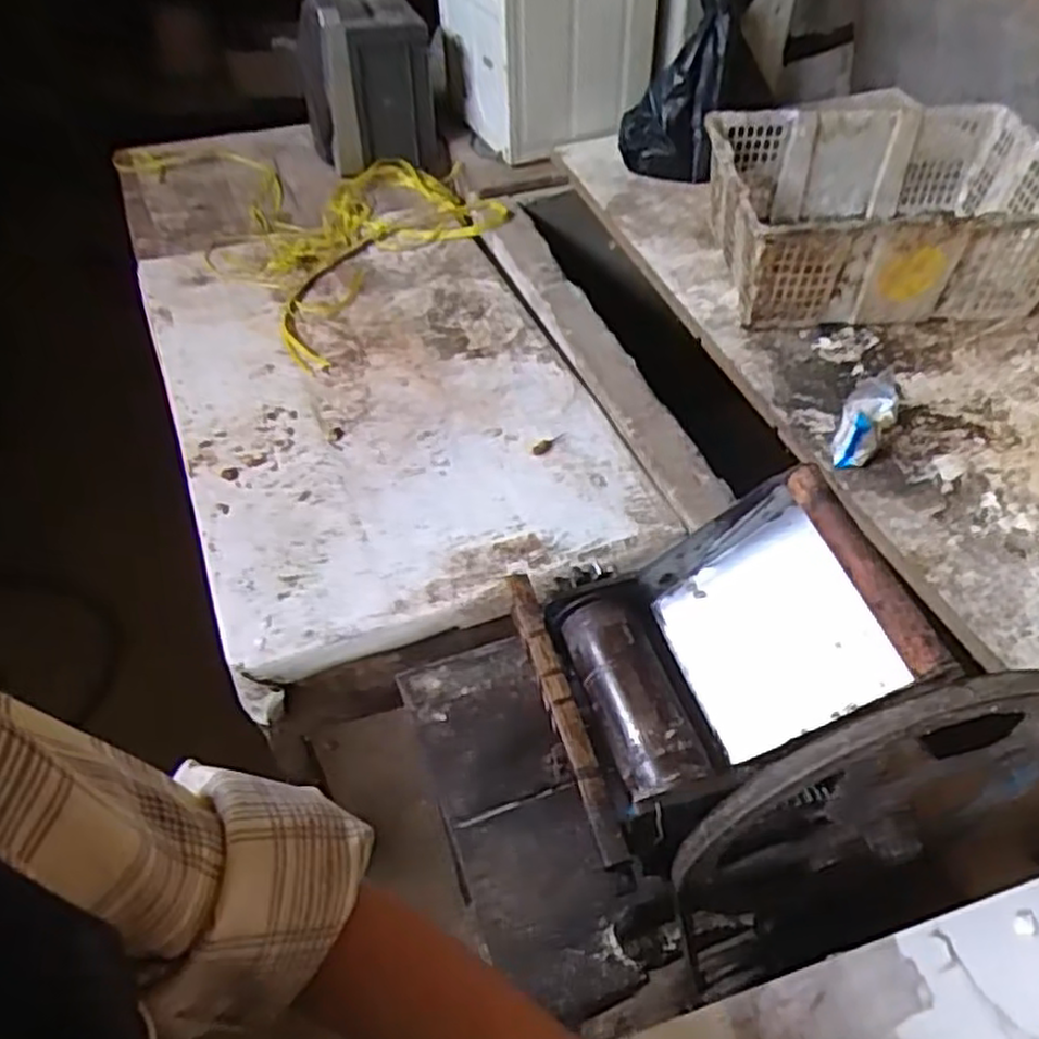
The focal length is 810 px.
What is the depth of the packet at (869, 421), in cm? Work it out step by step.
Endpoints: (883, 372), (851, 468)
Physical size ≈ 12.6 cm
Size in pixels = √((883 - 851)² + (468 - 372)²) = 101 px
Distance = focal length · physical size / size in pixels = 810 · 12.6 / 101 = 101.0 cm
